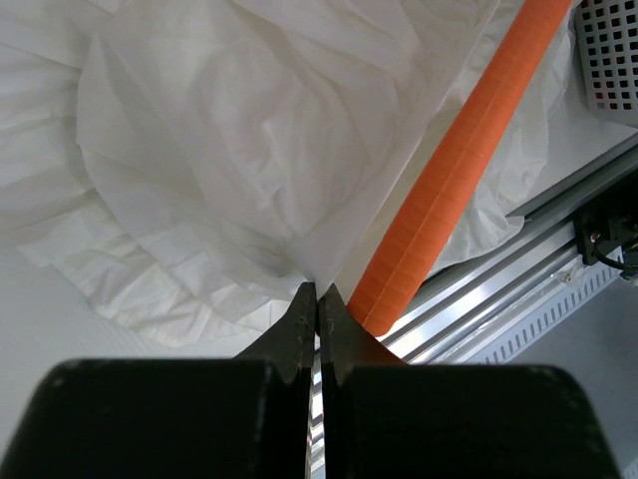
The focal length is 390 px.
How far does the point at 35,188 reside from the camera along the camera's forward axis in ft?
0.73

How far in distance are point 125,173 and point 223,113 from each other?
2.85 inches

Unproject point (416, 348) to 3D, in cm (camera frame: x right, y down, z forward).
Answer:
(9.1, 10.5, 36.6)

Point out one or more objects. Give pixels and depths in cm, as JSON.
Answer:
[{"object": "skirt", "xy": [229, 150], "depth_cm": 25.0}]

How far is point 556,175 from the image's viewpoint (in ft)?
1.31

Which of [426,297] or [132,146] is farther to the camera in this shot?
[426,297]

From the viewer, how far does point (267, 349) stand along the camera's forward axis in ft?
0.27

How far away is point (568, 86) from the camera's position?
376mm

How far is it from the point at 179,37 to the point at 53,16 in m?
0.07

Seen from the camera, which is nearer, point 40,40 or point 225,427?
point 225,427

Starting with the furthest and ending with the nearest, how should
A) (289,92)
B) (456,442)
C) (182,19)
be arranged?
1. (289,92)
2. (182,19)
3. (456,442)

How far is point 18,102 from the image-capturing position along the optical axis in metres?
0.21

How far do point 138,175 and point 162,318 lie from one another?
0.321 feet

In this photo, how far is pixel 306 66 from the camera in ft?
0.88

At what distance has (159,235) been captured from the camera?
0.818 feet

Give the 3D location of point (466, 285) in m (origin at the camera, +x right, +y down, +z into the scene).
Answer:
(0.143, 0.047, 0.377)

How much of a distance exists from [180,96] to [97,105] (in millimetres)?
48

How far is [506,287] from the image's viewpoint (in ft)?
1.31
